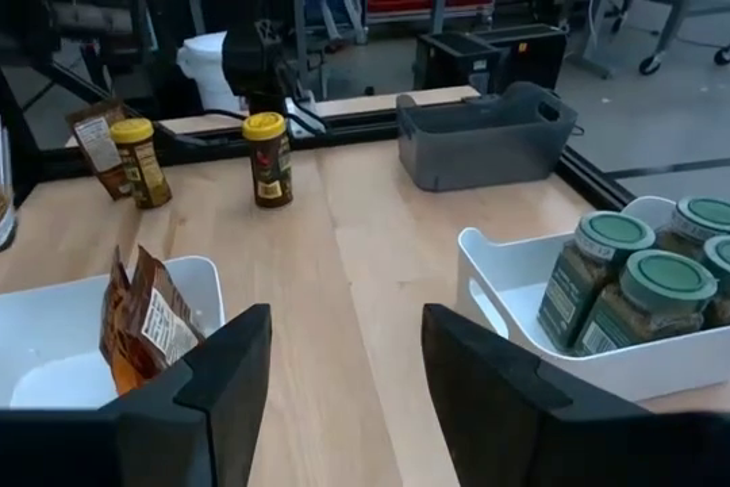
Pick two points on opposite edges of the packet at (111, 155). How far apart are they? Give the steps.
Actual size ≈ 12.1 cm
Edges: (91, 105), (127, 195)
Size in the image = √((127 − 91)² + (195 − 105)²) = 97 px
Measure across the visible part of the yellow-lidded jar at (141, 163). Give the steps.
Actual size ≈ 11.0 cm
Edges: (129, 120), (153, 207)
Size in the image = √((153 − 129)² + (207 − 120)²) = 90 px
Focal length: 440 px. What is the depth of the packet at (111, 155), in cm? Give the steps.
Distance from the camera = focal length × actual size ÷ size in the image = 440 × 12.1 ÷ 97 = 54.9 cm
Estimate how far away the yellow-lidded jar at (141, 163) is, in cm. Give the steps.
Distance from the camera = focal length × actual size ÷ size in the image = 440 × 11.0 ÷ 90 = 53.8 cm
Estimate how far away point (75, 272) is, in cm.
48.0
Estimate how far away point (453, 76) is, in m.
2.06
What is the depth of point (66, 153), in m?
0.68
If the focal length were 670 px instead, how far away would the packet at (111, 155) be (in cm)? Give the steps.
Distance from the camera = focal length × actual size ÷ size in the image = 670 × 12.1 ÷ 97 = 83.6 cm
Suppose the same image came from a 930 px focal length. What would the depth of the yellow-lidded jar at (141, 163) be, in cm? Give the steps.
Distance from the camera = focal length × actual size ÷ size in the image = 930 × 11.0 ÷ 90 = 113.7 cm
